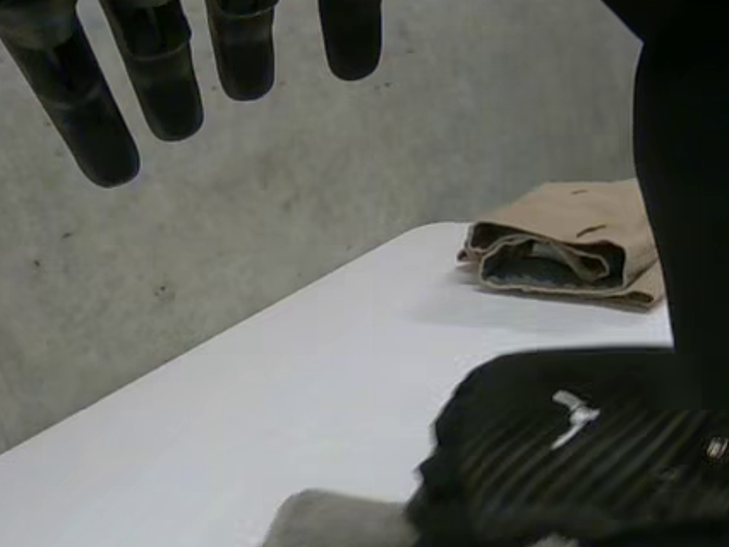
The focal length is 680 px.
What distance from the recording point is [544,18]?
1269 mm

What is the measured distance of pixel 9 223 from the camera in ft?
2.07

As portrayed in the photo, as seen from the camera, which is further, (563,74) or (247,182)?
(563,74)

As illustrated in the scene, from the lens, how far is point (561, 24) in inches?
51.83

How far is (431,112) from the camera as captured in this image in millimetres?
1058

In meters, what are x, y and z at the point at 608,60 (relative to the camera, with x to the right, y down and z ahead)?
(0.519, -0.451, 1.465)

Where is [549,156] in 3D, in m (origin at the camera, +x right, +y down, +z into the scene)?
(0.357, -0.223, 1.318)

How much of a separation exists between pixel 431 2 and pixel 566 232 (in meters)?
0.57

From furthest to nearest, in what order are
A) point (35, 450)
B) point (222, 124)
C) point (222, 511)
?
point (222, 124) > point (35, 450) > point (222, 511)

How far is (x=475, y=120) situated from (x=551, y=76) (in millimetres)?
261

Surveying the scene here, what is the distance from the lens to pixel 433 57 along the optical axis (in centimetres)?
105.4

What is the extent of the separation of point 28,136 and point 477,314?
1.491 ft

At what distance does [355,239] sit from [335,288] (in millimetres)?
128

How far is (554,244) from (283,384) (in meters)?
0.28

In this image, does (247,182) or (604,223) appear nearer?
(604,223)

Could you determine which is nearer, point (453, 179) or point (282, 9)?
point (282, 9)

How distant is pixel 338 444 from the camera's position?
1.589 ft

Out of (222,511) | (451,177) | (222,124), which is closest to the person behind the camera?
(222,511)

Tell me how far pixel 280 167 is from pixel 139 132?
188 mm

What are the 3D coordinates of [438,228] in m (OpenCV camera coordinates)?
(0.108, -0.064, 0.992)

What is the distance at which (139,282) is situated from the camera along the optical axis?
0.72 meters

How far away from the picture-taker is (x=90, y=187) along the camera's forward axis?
0.69 metres

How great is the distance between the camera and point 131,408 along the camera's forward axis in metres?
0.65
